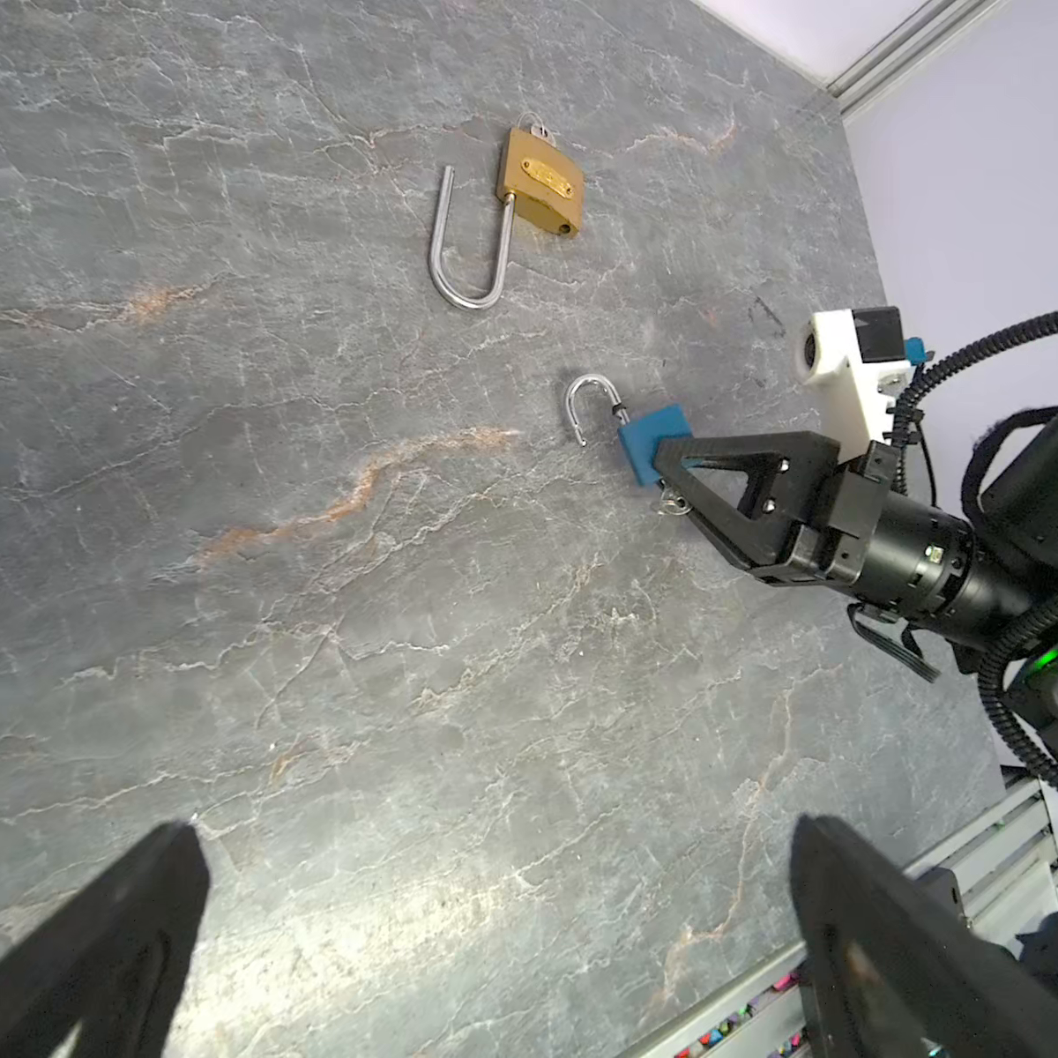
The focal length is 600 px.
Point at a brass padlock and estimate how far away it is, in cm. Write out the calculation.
Pixel: (538, 174)
Edges: (534, 223), (553, 146)
Size in pixels = √((553 − 534)² + (223 − 146)²) = 79 px
Physical size ≈ 4.9 cm
Depth = focal length × physical size ÷ size in pixels = 600 × 4.9 ÷ 79 = 37.2 cm
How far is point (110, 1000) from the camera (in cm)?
7.7
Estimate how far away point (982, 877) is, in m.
0.498
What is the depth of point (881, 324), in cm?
31.7
